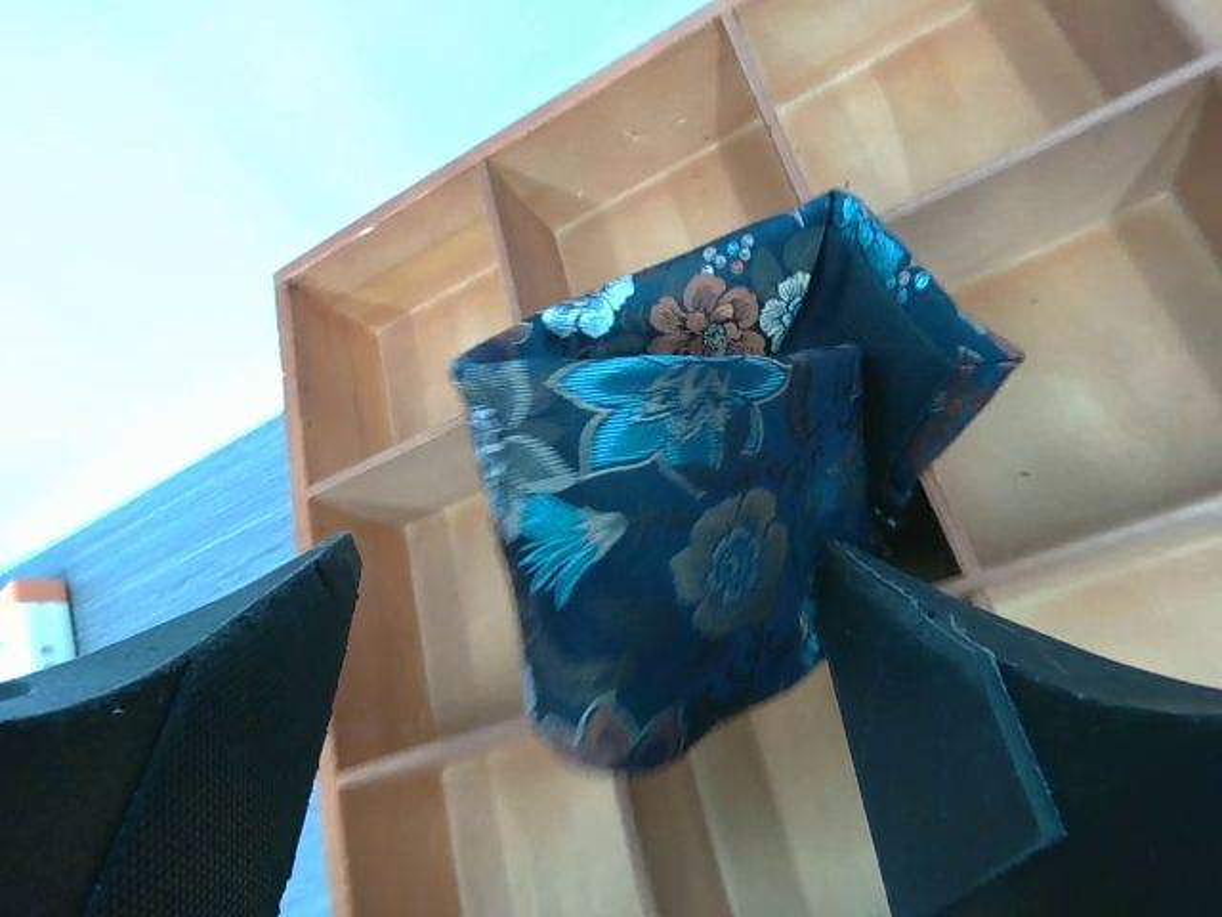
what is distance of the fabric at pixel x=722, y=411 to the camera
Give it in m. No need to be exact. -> The z-distance from the camera to the fabric at pixel x=722, y=411 is 0.12 m.
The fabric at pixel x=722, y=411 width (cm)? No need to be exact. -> The width of the fabric at pixel x=722, y=411 is 10 cm.
